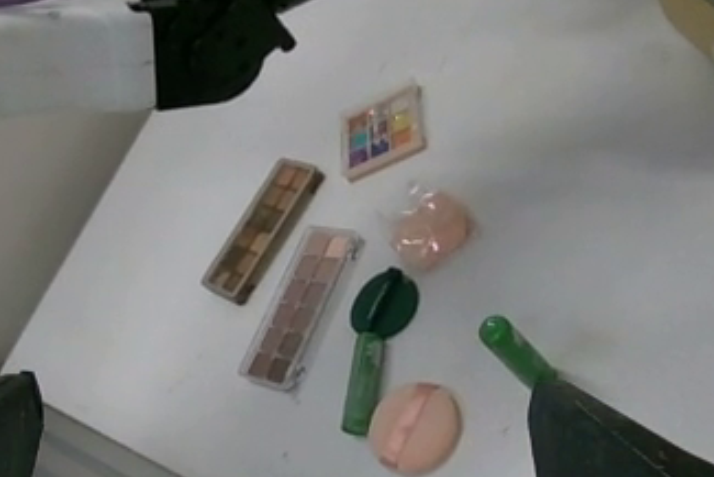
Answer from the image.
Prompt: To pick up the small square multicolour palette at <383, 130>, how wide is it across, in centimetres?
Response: Looks like 6.9 cm.

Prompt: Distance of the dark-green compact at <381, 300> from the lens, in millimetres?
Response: About 592 mm from the camera.

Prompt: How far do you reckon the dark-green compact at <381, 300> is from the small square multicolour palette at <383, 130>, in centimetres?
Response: Approximately 16.6 cm.

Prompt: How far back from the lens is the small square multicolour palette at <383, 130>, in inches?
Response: It's roughly 27.2 in from the lens.

